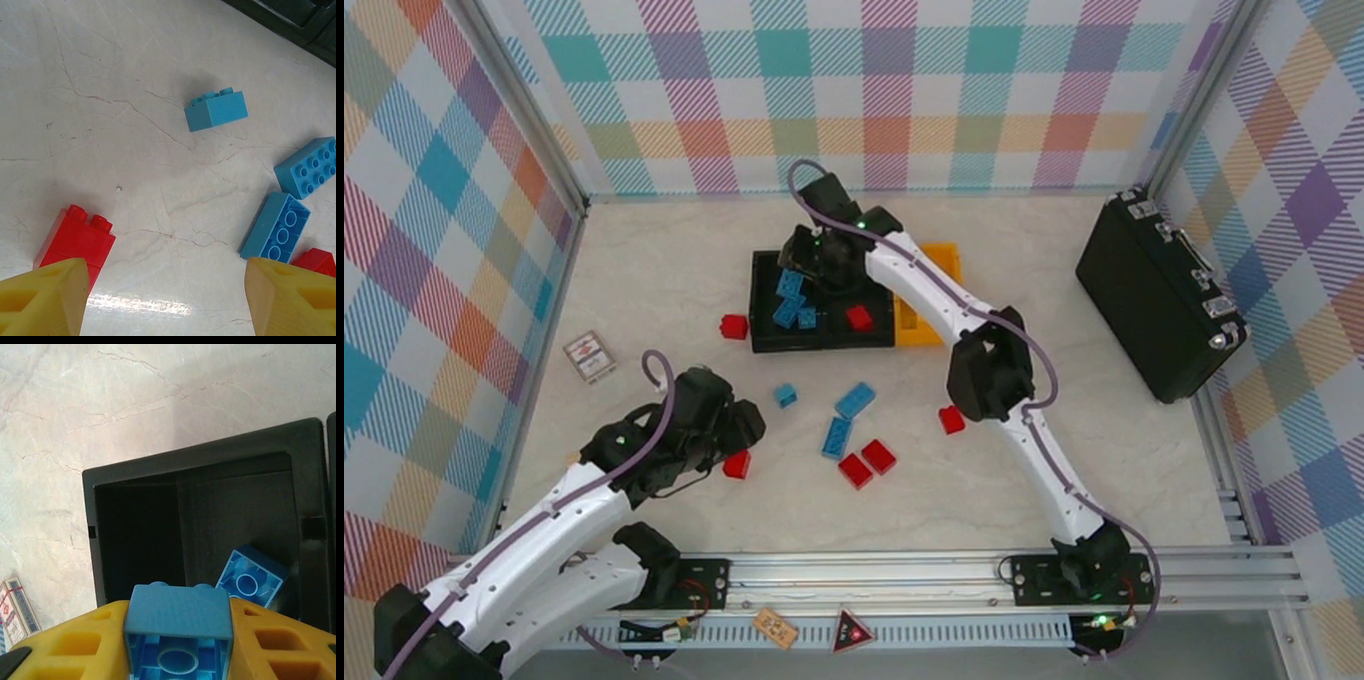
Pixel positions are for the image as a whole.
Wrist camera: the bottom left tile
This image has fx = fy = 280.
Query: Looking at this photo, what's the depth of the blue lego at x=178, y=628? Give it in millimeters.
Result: 74
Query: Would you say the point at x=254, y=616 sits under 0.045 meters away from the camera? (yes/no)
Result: no
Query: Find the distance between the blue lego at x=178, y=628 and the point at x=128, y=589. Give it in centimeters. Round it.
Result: 10
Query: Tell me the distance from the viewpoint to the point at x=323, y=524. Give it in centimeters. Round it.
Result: 8
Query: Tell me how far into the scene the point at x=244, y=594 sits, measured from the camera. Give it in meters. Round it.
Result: 0.16
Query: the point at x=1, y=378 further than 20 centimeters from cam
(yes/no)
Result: yes
